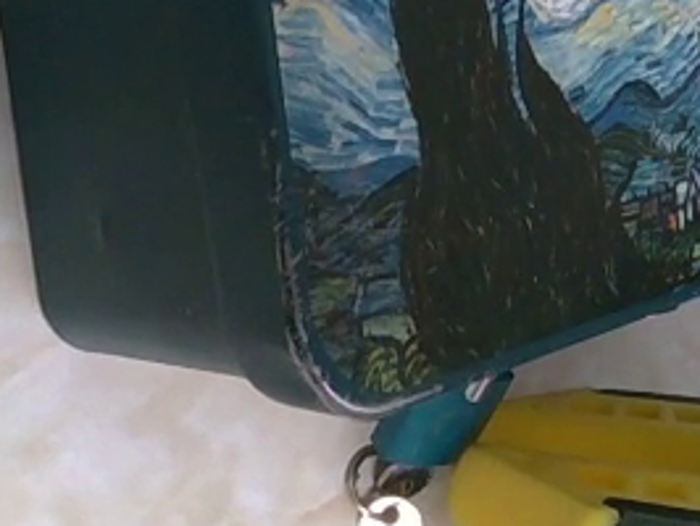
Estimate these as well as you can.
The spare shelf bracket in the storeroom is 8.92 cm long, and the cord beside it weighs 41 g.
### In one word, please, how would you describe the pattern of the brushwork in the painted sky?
Swirling

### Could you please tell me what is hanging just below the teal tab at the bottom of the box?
A metal ring

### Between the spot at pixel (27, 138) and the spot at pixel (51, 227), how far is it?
~17 mm

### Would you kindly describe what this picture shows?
A dark teal box with a painted landscape on its front rests on a pale mottled surface, with a metal ring by its tab and yellow gripper parts at the lower right.

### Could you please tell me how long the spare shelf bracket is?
8.92 cm

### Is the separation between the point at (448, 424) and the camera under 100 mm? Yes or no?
no

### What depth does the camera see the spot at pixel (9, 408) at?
~178 mm

